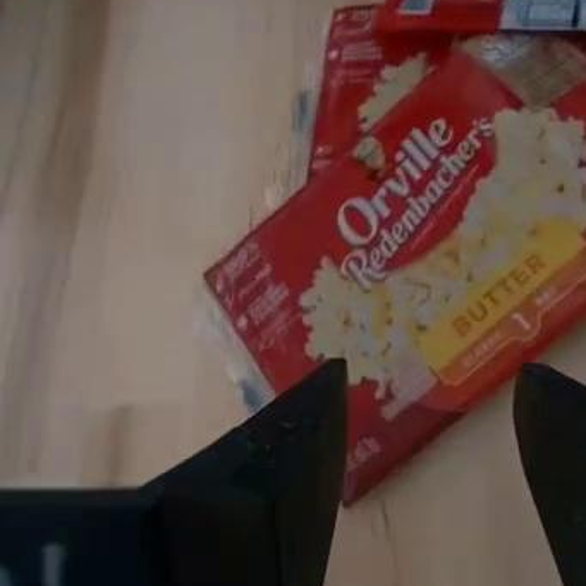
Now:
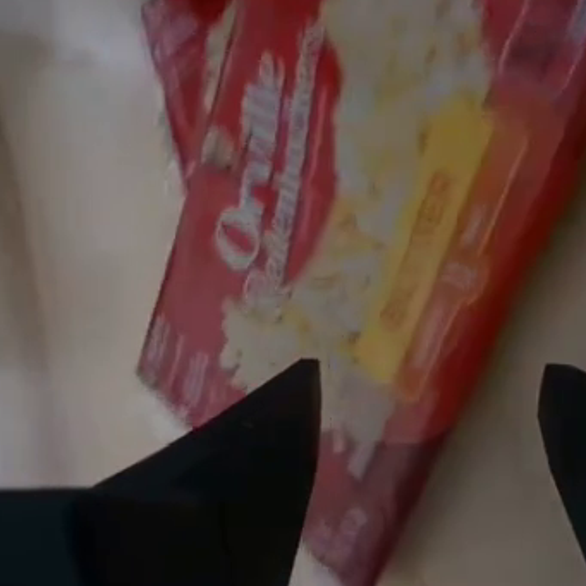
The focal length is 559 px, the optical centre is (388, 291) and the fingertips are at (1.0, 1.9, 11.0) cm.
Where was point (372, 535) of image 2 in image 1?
[379, 461]
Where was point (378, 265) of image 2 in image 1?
[463, 291]
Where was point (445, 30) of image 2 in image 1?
[577, 178]
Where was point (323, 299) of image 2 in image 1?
[410, 294]
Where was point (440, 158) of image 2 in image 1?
[541, 248]
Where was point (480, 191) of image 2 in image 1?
[557, 279]
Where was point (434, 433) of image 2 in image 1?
[455, 410]
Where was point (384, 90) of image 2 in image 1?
[521, 189]
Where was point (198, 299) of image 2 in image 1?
[299, 246]
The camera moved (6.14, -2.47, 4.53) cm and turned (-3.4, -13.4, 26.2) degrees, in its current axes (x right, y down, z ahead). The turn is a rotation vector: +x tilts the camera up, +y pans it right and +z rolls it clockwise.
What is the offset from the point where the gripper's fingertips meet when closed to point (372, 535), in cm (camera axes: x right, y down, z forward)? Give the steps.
In image 1: (379, 461)
Lens distortion: small
Corrected for the turn = (379, 461) rotated by (3.4, 13.4, -26.2) degrees = (578, 389)
Disparity in x = 578 − 372 = 206 px
Pixels from centre = 578 − 388 = 190 px
Depth = (focal length × move right − pixels from centre × move ahead) ÷ disparity = (559 × 6.14 − 190 × 4.53) ÷ 206 = (3432.26 − 860.7) ÷ 206 = 2571.56 ÷ 206 = 12.5 cm
Right of the camera = (x − centre x) × depth ÷ focal length = (372 − 388) × 12.5 ÷ 559 = -0.4 cm
Down from the camera = (y − centre y) × depth ÷ focal length = (535 − 291) × 12.5 ÷ 559 = 5.5 cm
Offset = (right, down, depth) − fingertips = (-0.4, 5.5, 12.5) − (1.0, 1.9, 11.0) = (-1.4, 3.6, 1.5) cm
Between the fingers? no
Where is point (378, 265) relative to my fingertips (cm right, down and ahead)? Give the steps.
In image 1: (463, 291)
Lens distortion: small
Corrected for the turn = (463, 291) rotated by (3.4, 13.4, -26.2) degrees = (583, 192)
Disparity in x = 583 − 378 = 205 px
Pixels from centre = 583 − 388 = 195 px
Depth = (focal length × move right − pixels from centre × move ahead) ÷ disparity = (559 × 6.14 − 195 × 4.53) ÷ 205 = (3432.26 − 883.35) ÷ 205 = 2548.91 ÷ 205 = 12.4 cm
Right of the camera = (x − centre x) × depth ÷ focal length = (378 − 388) × 12.4 ÷ 559 = -0.2 cm
Down from the camera = (y − centre y) × depth ÷ focal length = (265 − 291) × 12.4 ÷ 559 = -0.6 cm
Offset = (right, down, depth) − fingertips = (-0.2, -0.6, 12.4) − (1.0, 1.9, 11.0) = (-1.2, -2.5, 1.4) cm
Between the fingers? no
